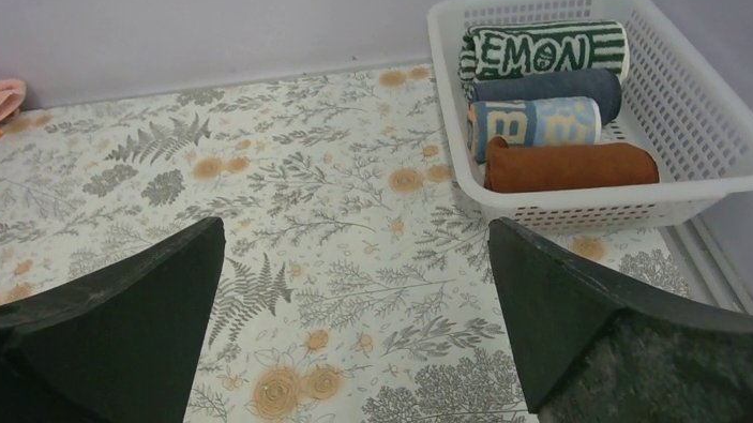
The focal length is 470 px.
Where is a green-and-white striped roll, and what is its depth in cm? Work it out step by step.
Position in the image: (542, 48)
Edge pixels: (459, 61), (629, 45)
Apparent size = sqrt((629 - 459)^2 + (61 - 45)^2) = 171 px
Actual size ≈ 19.7 cm
Distance from the camera = focal length * actual size / apparent size = 470 * 19.7 / 171 = 54.1 cm
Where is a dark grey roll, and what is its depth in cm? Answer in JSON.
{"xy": [547, 86], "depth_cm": 52.8}
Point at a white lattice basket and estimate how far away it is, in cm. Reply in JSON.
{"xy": [746, 150], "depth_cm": 39.6}
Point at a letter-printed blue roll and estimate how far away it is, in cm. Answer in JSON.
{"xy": [531, 121], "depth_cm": 48.5}
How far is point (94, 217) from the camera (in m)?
0.580
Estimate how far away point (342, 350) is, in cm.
42.0
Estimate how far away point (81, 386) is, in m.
0.075
